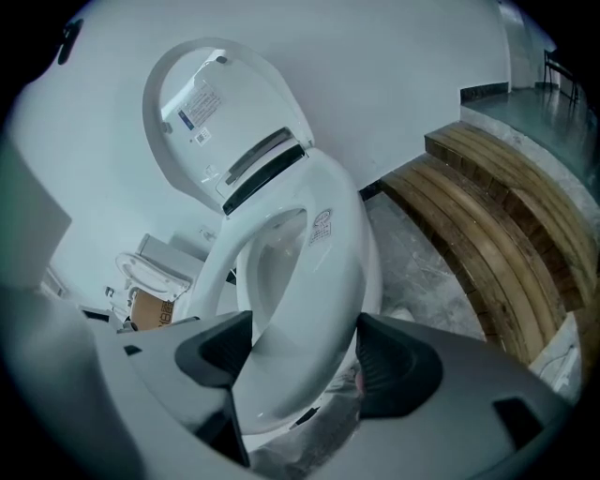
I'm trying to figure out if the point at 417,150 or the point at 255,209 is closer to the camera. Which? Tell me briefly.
The point at 255,209 is closer.
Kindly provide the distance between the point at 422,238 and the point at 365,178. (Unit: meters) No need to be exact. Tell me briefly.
They're about 0.39 metres apart.
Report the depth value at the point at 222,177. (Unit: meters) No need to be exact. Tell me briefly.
I'd say 0.40 metres.
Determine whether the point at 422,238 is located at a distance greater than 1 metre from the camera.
nope
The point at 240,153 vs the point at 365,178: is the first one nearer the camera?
yep
